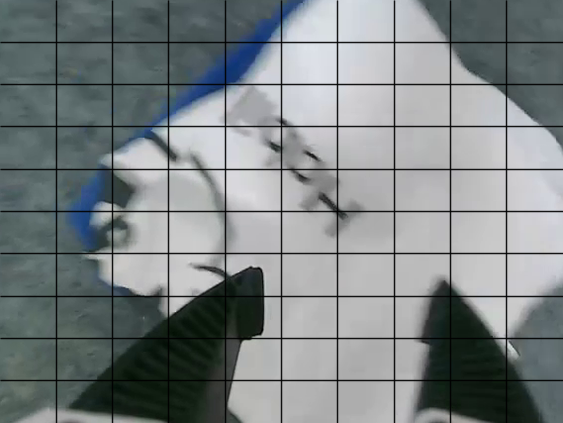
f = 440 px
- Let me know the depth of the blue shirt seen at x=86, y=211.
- 185mm
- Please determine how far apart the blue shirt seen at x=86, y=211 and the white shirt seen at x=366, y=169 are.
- 116mm
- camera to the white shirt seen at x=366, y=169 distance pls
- 183mm
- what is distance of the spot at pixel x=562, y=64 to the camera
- 266mm
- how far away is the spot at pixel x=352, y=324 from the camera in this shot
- 181mm
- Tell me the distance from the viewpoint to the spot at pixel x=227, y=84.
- 190mm
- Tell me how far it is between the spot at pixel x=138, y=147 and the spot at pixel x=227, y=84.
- 46mm
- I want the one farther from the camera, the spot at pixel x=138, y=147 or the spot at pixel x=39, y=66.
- the spot at pixel x=39, y=66
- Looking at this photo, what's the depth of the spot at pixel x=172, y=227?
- 175mm
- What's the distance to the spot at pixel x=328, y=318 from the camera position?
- 182mm
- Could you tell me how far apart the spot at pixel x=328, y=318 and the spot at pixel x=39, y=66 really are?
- 179mm
